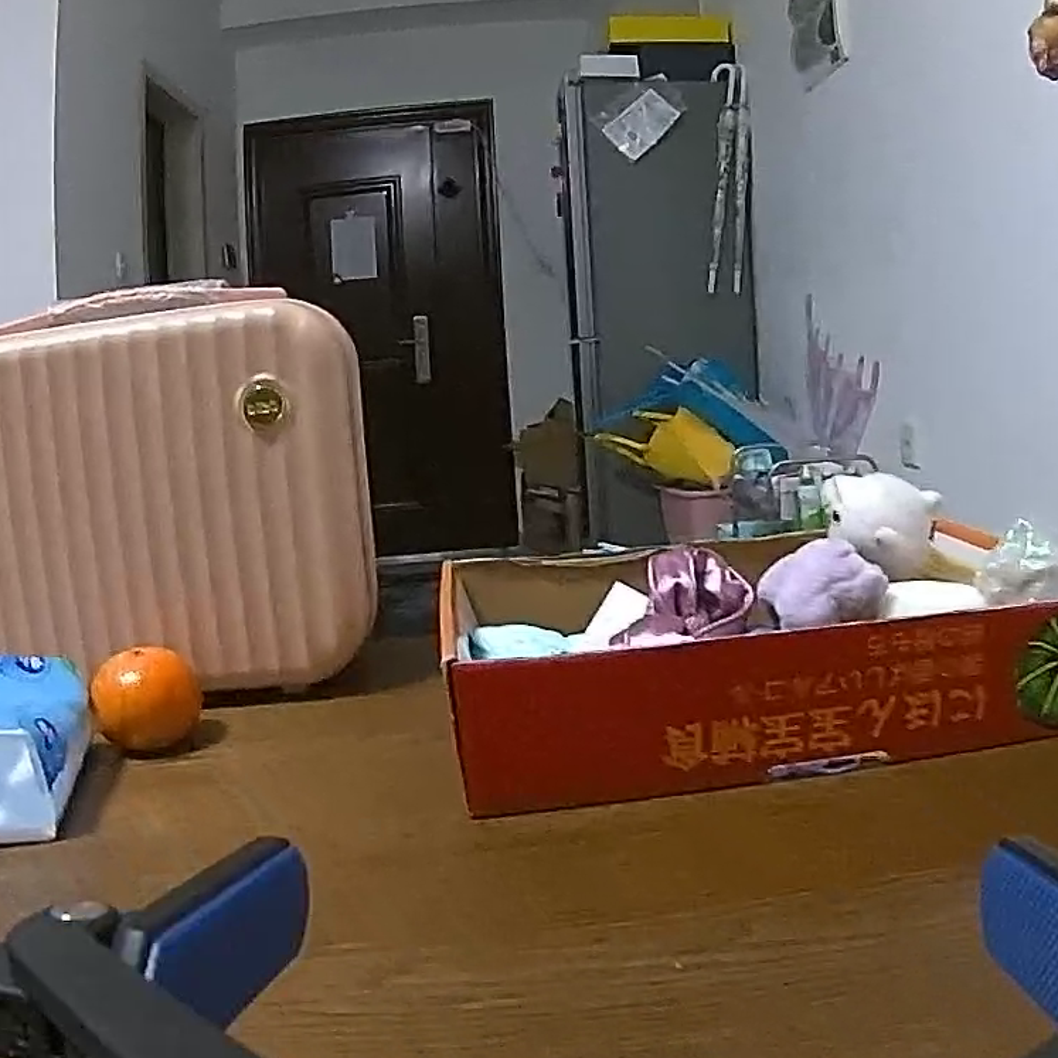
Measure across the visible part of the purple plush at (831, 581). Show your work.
True span ≈ 6.6 cm
Edges: (757, 592), (886, 574)
Span in pixels = √((886 − 757)² + (592 − 574)²) = 130 px
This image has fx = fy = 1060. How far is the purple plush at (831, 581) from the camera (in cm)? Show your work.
Depth = focal length × true span / span in pixels = 1060 × 6.6 / 130 = 53.8 cm
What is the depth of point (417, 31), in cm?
439.6
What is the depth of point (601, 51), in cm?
439.7
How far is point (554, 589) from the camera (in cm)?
66.1
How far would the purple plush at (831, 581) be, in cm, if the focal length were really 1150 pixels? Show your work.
Depth = focal length × true span / span in pixels = 1150 × 6.6 / 130 = 58.4 cm
